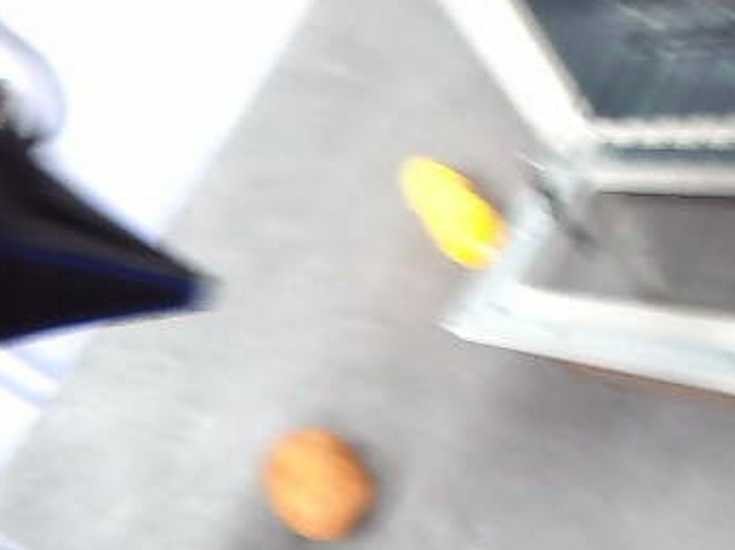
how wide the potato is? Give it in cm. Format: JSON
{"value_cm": 7.7}
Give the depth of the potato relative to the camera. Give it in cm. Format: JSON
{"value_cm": 60.2}
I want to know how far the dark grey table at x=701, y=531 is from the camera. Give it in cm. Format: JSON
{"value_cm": 50.2}
